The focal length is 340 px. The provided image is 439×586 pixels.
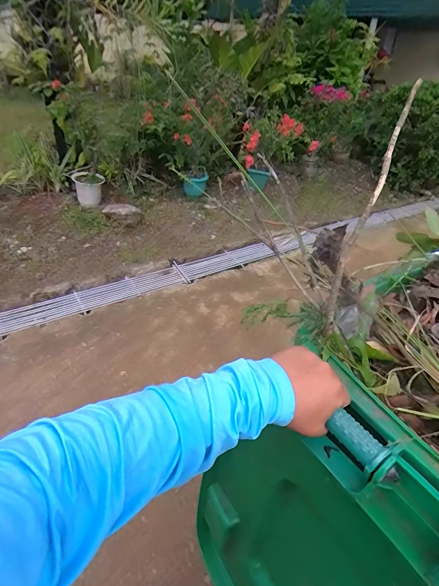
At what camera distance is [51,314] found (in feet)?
6.387

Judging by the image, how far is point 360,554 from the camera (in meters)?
0.538

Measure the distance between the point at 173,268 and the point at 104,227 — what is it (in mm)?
601

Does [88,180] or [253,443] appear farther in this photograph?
[88,180]

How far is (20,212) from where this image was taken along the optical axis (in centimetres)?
241.9

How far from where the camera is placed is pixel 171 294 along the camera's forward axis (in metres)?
2.157

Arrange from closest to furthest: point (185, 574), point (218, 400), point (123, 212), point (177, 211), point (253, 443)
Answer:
point (218, 400)
point (253, 443)
point (185, 574)
point (123, 212)
point (177, 211)

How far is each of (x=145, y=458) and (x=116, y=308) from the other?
1760 mm

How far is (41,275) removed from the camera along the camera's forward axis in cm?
204.2

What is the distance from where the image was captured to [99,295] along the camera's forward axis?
2.088 m

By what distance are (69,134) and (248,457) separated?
2598 millimetres

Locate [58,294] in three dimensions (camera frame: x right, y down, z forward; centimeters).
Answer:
(-96.2, 0.7, 202.8)

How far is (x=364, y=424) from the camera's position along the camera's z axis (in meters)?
0.424

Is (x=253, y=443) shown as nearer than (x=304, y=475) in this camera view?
No

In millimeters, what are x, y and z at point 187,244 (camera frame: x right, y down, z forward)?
(-240, -371, 2565)

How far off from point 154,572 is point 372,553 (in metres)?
0.828

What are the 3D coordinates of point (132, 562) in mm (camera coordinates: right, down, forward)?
(-273, 848, 1066)

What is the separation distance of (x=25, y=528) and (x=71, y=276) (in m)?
2.049

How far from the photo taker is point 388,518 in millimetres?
349

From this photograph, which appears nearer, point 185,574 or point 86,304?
point 185,574

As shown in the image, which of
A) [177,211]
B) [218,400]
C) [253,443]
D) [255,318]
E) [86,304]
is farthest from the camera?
[177,211]

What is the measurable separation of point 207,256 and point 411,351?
6.899ft

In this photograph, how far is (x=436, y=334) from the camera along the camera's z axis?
1.681 feet
